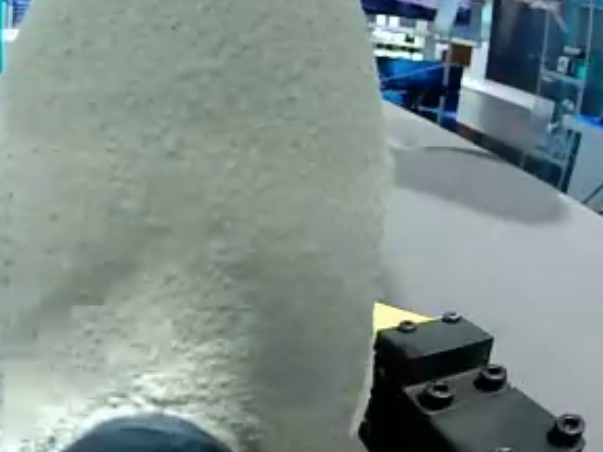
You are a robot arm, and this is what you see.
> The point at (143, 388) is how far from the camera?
Roughly 5.7cm.
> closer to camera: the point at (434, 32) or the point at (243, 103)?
The point at (243, 103).
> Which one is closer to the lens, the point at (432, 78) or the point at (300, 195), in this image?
The point at (300, 195).
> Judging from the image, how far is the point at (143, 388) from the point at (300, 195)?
Roughly 3.5cm.
